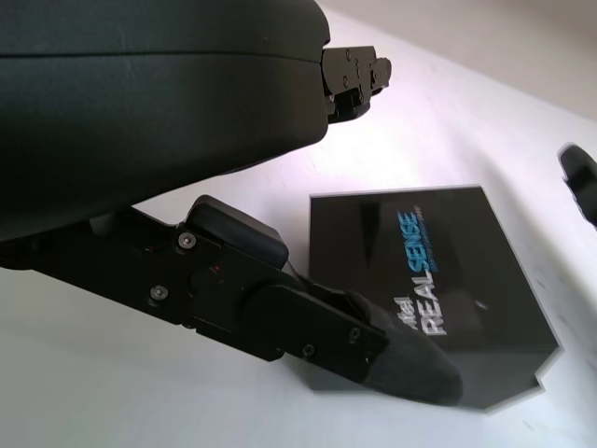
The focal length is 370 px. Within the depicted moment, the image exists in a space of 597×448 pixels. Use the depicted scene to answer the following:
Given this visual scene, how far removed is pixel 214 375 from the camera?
16.3 centimetres

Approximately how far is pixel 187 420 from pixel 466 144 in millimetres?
359

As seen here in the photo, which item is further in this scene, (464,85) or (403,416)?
(464,85)

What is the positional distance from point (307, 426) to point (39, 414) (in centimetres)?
10.7

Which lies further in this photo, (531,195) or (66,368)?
(531,195)

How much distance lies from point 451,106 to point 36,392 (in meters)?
0.44

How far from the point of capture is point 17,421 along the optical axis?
0.441 ft

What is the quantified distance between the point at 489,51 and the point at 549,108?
0.449ft

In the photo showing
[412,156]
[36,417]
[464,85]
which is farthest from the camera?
[464,85]

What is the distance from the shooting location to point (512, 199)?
1.151 ft

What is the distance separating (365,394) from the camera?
0.596 ft

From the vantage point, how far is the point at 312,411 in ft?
0.55

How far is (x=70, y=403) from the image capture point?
0.14 m

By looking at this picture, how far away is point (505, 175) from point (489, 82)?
194 millimetres

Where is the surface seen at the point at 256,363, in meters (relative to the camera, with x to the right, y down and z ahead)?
(-0.020, 0.068, 0.173)

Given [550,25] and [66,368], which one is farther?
[550,25]

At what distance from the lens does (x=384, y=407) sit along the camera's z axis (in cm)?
18.1

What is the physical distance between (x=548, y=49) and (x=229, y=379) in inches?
20.83

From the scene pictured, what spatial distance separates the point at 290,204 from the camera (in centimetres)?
24.4

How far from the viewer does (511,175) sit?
0.38 m

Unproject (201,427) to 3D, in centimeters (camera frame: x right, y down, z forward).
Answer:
(-3.9, 8.4, 14.9)

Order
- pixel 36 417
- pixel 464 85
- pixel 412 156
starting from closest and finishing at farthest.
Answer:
1. pixel 36 417
2. pixel 412 156
3. pixel 464 85

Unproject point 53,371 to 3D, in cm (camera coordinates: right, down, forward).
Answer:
(-9.8, 6.1, 14.6)
